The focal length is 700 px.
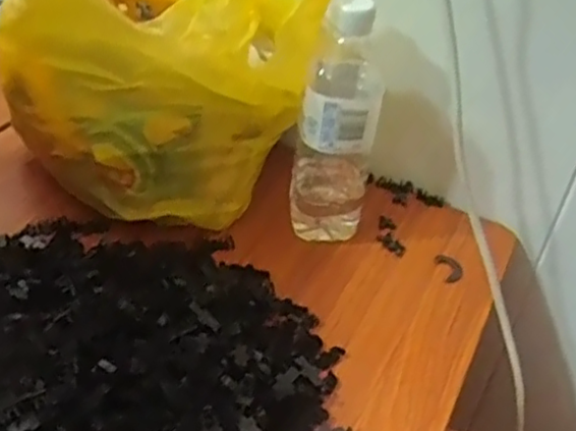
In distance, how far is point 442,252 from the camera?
25.65 inches

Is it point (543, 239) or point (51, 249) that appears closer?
point (51, 249)

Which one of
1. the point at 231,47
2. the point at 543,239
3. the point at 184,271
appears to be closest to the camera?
the point at 231,47

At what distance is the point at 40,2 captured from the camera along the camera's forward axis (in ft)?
1.634

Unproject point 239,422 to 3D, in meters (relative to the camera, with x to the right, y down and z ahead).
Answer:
(-0.031, 0.132, 0.445)

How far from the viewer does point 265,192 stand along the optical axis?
68.3cm

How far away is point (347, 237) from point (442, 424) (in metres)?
0.208

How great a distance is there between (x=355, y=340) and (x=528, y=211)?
248mm

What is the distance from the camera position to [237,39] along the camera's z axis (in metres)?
0.492

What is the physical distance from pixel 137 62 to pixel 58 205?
0.189 meters

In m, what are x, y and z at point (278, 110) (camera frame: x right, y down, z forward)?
(-0.008, -0.092, 0.615)

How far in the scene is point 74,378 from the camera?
0.421 metres

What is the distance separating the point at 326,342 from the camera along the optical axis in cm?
54.8

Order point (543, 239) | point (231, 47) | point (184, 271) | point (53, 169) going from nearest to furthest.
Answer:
point (231, 47) < point (184, 271) < point (53, 169) < point (543, 239)

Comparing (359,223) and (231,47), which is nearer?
(231,47)

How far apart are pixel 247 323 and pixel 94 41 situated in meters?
0.233

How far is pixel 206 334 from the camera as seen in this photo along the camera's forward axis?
1.593 feet

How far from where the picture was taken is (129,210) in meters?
0.604

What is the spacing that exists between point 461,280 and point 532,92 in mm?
176

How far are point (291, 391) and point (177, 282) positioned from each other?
11.7 centimetres

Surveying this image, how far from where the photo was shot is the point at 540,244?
699mm

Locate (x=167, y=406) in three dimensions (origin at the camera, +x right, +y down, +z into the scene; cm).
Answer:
(-7.5, 11.8, 43.2)

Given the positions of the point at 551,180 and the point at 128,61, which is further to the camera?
the point at 551,180
